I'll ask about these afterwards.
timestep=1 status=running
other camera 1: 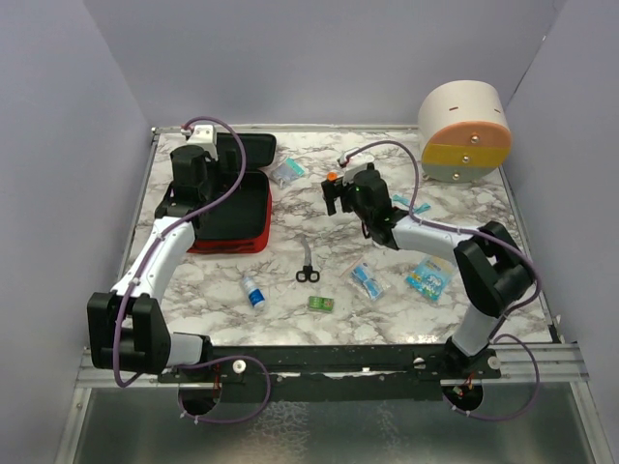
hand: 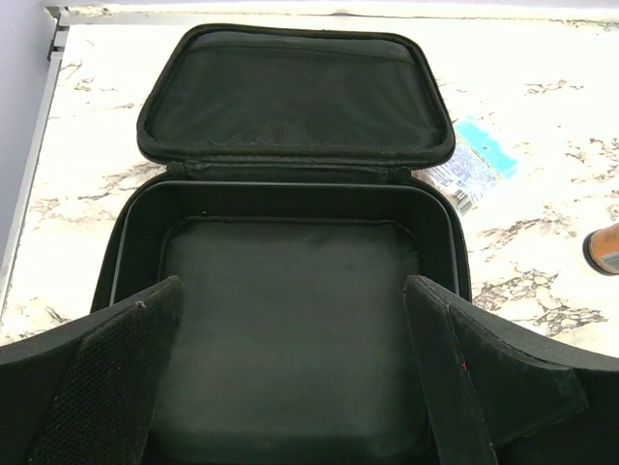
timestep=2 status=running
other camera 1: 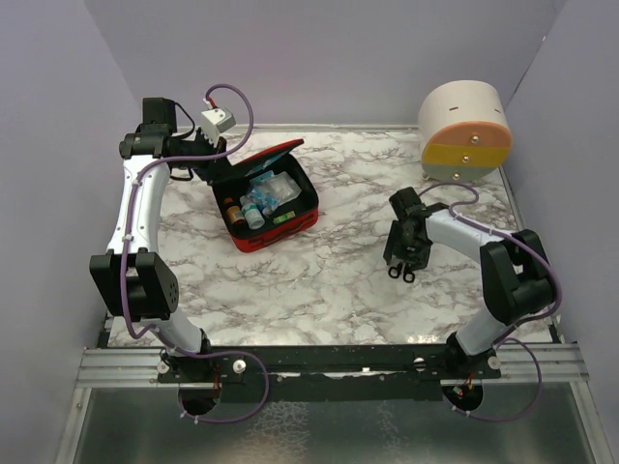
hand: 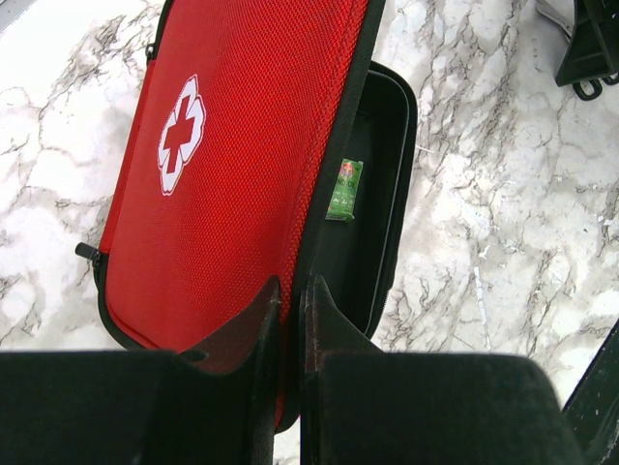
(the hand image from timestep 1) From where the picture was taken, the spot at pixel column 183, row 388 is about 0.31m away.
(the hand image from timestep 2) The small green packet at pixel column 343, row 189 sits 0.37m from the camera.
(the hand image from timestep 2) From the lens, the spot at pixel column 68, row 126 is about 0.37m away.
